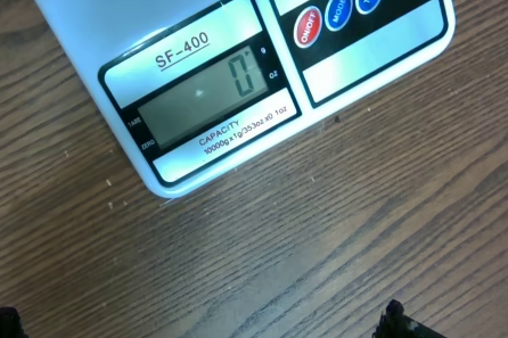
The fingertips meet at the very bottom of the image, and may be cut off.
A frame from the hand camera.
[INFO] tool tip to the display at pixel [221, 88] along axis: 3.3 in
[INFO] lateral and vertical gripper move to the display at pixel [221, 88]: Right 0.3 in; up 1.8 in
